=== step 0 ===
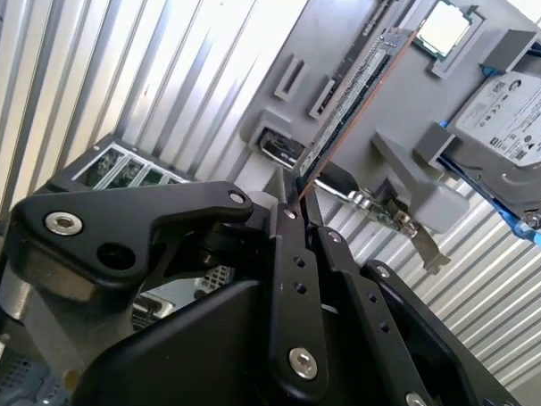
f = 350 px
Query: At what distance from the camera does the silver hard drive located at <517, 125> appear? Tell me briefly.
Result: That's 26.2 cm.
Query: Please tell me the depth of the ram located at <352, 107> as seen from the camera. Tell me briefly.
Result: 13.3 cm from the camera.
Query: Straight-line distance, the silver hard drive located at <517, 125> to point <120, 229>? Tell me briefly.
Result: About 29.5 cm.
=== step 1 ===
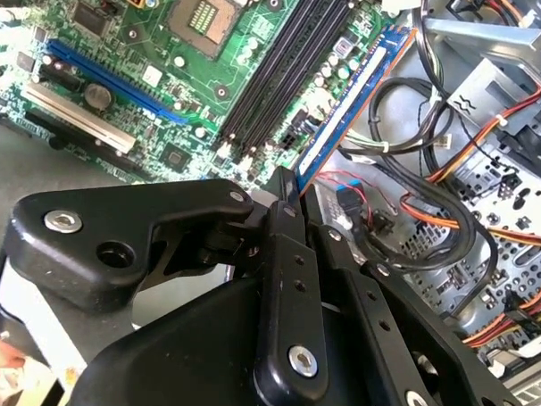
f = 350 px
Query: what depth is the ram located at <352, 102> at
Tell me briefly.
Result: I'd say 14.0 cm.
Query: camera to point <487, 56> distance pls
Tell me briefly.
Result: The camera is 22.0 cm from point <487, 56>.
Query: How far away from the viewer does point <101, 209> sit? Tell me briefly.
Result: About 7.8 cm.
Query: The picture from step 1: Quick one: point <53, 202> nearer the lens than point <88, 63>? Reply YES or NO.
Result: YES
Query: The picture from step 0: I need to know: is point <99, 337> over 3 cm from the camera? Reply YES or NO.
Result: YES
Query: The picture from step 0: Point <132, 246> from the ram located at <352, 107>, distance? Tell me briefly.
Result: Close to 9.7 cm.
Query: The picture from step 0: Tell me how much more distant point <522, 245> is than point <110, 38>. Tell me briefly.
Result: Point <522, 245> sits 11.0 cm further back.
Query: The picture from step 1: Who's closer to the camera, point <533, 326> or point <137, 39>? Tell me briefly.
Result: Closer: point <533, 326>
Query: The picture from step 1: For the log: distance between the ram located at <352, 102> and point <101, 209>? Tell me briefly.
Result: Around 10.2 cm, point to point.
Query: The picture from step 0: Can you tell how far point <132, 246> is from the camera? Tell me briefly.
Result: It's 7.0 cm away.
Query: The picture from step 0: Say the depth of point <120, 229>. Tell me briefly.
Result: 7.3 cm, roughly.
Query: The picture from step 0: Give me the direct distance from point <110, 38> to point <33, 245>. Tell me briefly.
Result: Roughly 30.6 cm.
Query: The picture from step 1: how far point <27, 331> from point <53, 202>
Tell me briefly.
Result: Estimated: 2.7 cm.
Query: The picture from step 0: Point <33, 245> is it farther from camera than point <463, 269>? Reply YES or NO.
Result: NO
